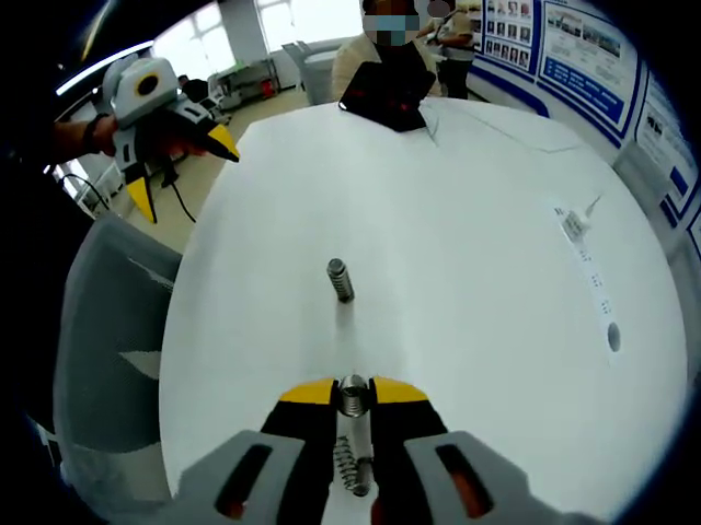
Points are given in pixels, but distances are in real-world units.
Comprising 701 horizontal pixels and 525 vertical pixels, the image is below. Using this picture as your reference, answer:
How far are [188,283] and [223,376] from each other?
0.462 ft

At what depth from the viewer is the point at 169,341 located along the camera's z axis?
0.209m

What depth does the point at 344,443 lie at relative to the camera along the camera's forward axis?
0.492ft

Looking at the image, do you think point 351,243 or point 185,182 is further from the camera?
point 185,182

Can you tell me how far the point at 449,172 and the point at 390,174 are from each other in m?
0.092

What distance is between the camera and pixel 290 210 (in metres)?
0.289

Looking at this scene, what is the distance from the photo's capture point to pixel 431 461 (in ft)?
0.148

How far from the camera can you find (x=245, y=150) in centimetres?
41.2

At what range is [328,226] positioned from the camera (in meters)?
0.267

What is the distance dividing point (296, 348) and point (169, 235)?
6.748 feet

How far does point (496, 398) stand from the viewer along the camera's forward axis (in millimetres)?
152

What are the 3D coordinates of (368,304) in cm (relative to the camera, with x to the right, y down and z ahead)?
(1.3, 3.2, 21.4)

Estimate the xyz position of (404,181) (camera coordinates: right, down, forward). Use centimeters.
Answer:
(6.9, -12.4, 29.6)

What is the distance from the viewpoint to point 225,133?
170 millimetres

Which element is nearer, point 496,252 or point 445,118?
point 496,252

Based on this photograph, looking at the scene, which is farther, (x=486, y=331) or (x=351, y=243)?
(x=351, y=243)

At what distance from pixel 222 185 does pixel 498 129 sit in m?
0.602

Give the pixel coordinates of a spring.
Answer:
[348,400]
